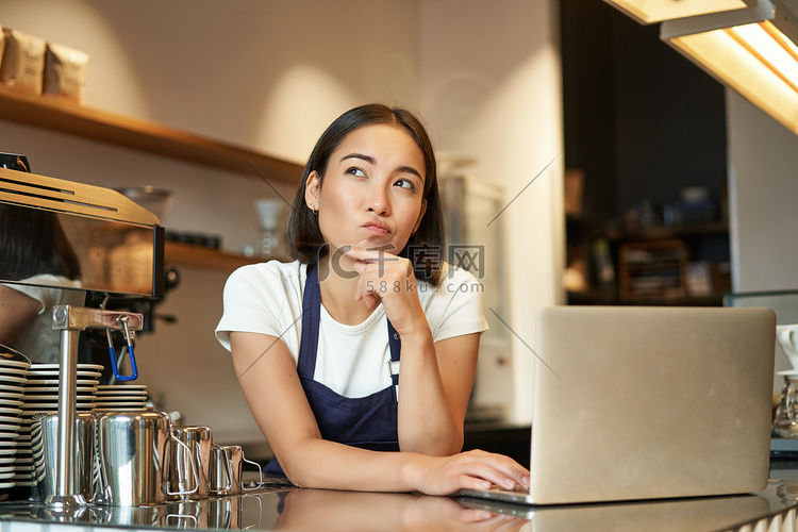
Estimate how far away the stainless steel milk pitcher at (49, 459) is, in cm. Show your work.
Edge pixels: (80, 413), (80, 503)
Physical size ~ 10.6 cm
Size in pixels = 503 - 413 = 90 px
Focal length ~ 820 px
Distance = focal length * physical size / size in pixels = 820 * 10.6 / 90 = 96.6 cm
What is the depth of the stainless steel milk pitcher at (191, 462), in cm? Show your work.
Edge pixels: (191, 426), (187, 499)
Physical size ~ 9.1 cm
Size in pixels = sqrt((191 - 187)**2 + (499 - 426)**2) = 73 px
Distance = focal length * physical size / size in pixels = 820 * 9.1 / 73 = 102.2 cm
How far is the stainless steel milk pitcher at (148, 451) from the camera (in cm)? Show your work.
Edge pixels: (98, 459), (193, 459)
Physical size ~ 10.9 cm
Size in pixels = 193 - 98 = 95 px
Distance = focal length * physical size / size in pixels = 820 * 10.9 / 95 = 94.1 cm
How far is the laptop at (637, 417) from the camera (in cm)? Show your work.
Edge pixels: (465, 490), (761, 490)
Physical size ~ 32.7 cm
Size in pixels = 761 - 465 = 296 px
Distance = focal length * physical size / size in pixels = 820 * 32.7 / 296 = 90.6 cm
